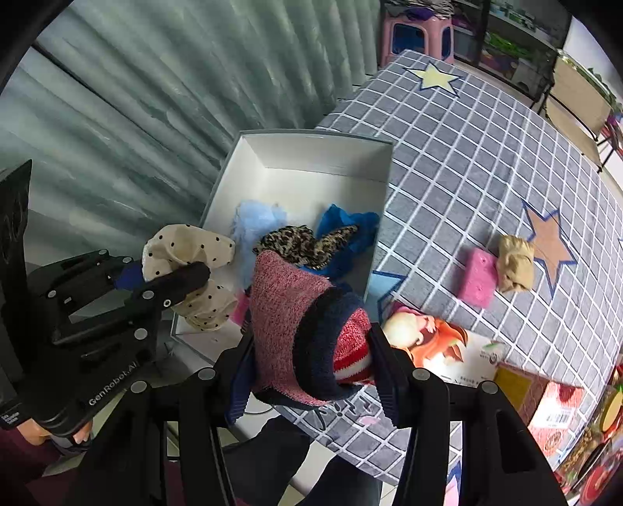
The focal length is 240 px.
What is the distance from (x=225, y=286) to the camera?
329 millimetres

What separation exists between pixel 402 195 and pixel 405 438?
333 mm

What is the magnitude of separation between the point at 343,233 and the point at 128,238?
1.900 ft

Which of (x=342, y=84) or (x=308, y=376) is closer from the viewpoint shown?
(x=308, y=376)

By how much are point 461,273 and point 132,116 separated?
2.299 ft

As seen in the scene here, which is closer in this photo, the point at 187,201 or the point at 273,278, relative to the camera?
the point at 273,278

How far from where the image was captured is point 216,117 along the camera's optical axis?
555 mm

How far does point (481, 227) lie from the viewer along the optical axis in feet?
0.900

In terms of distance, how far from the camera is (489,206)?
0.275 m

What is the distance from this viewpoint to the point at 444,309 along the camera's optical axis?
0.885 ft

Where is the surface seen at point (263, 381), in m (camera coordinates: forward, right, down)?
(0.089, -0.021, 0.047)

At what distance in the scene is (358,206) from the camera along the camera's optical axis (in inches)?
12.51

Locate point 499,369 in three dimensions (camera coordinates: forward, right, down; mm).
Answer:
(186, 204, 114)

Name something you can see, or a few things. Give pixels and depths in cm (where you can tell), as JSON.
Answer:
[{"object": "cartoon-print book", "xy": [439, 341], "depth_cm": 20.9}, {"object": "beige cloth wad", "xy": [516, 263], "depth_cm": 21.3}, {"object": "checked blanket", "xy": [487, 156], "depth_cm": 28.6}, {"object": "pink sponge block", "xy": [476, 278], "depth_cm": 24.7}, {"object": "navy band", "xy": [327, 348]}]

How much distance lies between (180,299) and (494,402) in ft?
0.526

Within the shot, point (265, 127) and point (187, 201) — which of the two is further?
point (265, 127)

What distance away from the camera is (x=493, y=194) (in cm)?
27.6

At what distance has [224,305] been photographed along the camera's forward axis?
17.0cm
